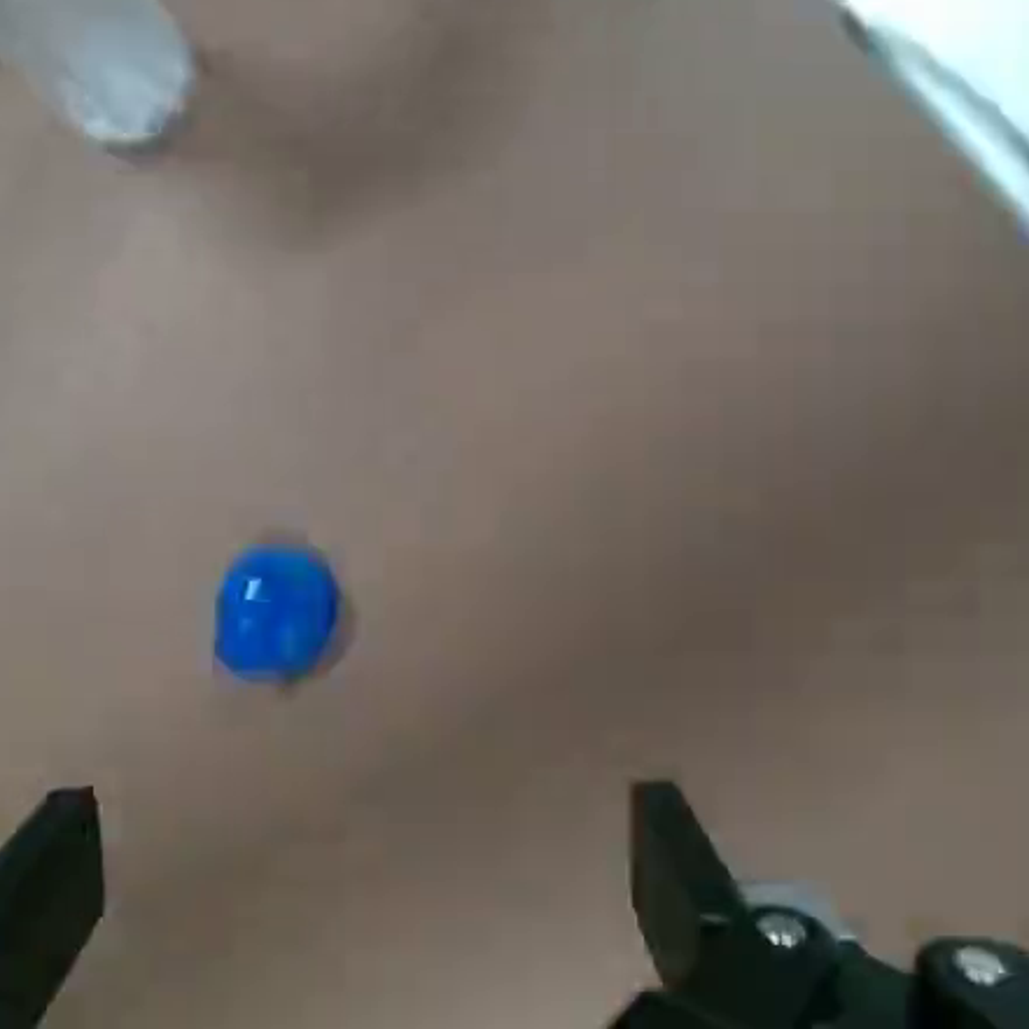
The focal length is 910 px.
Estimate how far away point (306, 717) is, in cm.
46.6
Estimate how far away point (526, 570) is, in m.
0.458
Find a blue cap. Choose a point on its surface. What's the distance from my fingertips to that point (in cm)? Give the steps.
Where the fingertips would meet: pixel (373, 789), depth ≈ 15.6 cm
Blue cap: pixel (276, 617), depth ≈ 43.9 cm
Ahead = object depth - fingertip depth = 43.9 - 15.6 = 28.3 cm
Right of the fingertips ≈ -6.3 cm
Down from the fingertips ≈ 1.5 cm
Distance = √(ahead² + right² + down²) = √(28.3² + (-6.3)² + 1.5²) = 29.0 cm
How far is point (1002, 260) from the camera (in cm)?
44.0
